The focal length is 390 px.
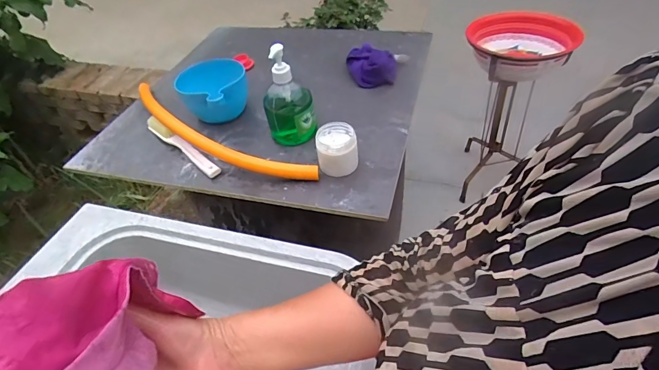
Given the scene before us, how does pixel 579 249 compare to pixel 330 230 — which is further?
pixel 330 230

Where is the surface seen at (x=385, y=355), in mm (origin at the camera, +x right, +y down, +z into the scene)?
(39, 119, 274)

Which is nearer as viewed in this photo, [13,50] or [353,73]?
[353,73]

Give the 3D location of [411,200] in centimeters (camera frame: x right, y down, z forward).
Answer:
(36.6, 6.7, 174.6)

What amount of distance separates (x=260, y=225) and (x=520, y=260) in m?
0.604

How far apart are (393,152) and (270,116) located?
22.6 cm

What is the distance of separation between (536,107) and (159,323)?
1637 mm

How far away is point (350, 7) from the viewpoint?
64.89 inches

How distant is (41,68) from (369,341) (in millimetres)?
2500

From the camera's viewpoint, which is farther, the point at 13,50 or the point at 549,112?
the point at 13,50

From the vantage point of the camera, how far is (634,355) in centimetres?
14.5

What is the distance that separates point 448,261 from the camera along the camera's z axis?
1.005 ft

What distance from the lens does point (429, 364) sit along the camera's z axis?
0.227 metres

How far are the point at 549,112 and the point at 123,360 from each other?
5.795ft

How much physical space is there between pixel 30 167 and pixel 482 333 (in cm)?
258.2

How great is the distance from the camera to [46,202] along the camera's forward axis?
1854 millimetres

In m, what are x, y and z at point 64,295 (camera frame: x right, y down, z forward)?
(-0.153, 0.064, 0.232)

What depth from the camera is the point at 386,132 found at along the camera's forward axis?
713mm

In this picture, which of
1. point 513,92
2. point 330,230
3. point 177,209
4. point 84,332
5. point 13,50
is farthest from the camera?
point 13,50

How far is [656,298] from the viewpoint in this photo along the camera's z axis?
0.485 ft

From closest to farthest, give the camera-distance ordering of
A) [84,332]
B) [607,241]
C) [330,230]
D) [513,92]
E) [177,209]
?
1. [607,241]
2. [84,332]
3. [330,230]
4. [177,209]
5. [513,92]

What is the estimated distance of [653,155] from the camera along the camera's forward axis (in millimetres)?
173

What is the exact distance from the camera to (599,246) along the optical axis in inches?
6.91
